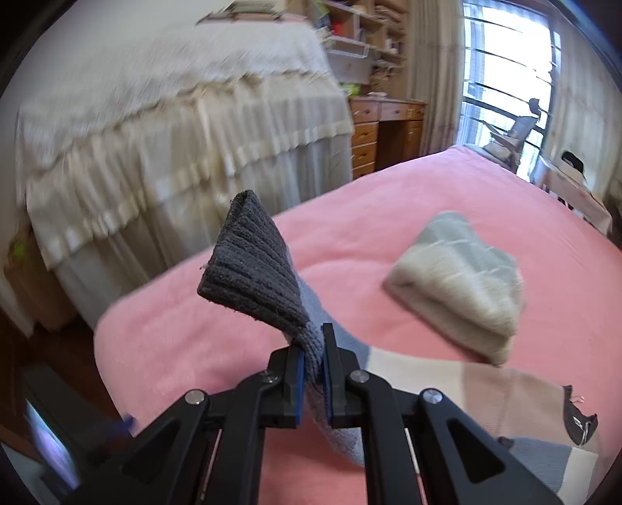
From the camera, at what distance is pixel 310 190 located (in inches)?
45.60

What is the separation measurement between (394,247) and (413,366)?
0.760 ft

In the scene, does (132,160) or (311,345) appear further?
(132,160)

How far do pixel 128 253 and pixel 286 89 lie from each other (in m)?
0.90

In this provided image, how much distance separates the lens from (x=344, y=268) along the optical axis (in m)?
0.39

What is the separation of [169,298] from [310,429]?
284 mm

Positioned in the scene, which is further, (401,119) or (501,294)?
(401,119)

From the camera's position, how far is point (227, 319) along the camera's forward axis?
0.31m

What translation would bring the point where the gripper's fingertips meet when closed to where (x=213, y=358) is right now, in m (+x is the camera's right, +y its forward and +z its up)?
(-0.129, 0.143, -0.082)

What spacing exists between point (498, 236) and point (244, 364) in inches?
24.58

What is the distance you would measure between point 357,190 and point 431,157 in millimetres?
530

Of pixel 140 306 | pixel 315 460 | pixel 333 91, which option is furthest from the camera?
pixel 333 91

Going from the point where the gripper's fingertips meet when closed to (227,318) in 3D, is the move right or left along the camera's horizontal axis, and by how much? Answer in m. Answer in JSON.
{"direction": "left", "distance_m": 0.120}

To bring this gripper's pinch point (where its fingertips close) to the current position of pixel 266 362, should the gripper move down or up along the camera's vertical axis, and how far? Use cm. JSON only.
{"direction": "down", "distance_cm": 8.3}

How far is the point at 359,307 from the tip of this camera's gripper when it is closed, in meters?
0.21

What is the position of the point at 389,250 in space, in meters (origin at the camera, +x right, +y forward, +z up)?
(0.140, 0.417, 0.030)

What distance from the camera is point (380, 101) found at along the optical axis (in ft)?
4.20

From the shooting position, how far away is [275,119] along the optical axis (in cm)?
80.6

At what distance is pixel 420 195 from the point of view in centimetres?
56.0

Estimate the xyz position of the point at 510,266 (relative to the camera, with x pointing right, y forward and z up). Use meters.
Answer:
(0.351, 0.312, 0.001)

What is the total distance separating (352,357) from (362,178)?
60.3 centimetres

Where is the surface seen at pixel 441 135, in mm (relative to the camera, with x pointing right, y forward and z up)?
(1223, 1755, 1244)

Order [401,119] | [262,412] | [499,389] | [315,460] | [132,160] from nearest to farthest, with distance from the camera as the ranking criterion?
[262,412] → [315,460] → [499,389] → [132,160] → [401,119]

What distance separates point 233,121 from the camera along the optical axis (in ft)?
2.28

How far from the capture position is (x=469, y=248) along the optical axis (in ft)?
1.12

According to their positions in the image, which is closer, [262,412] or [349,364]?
[262,412]

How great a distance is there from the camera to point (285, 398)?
2.81 inches
